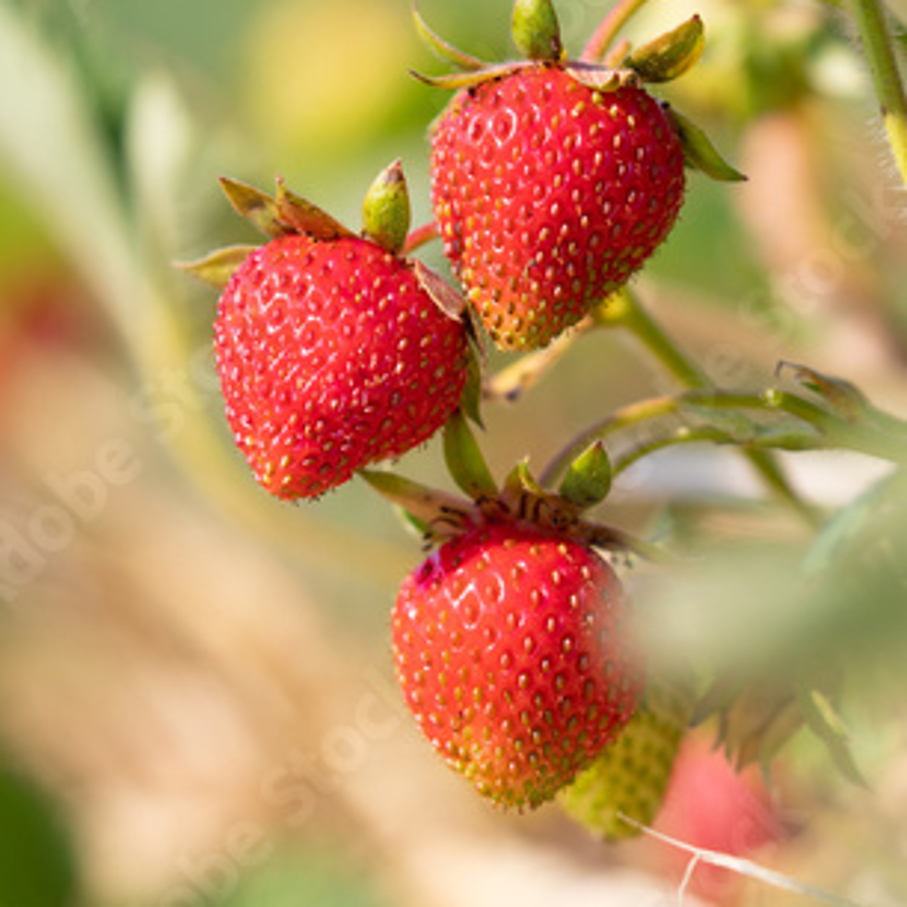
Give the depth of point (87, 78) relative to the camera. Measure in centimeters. ~42.3 centimeters
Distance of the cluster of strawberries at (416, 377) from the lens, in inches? ~12.1 inches
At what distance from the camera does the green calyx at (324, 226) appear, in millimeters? ~317 millimeters
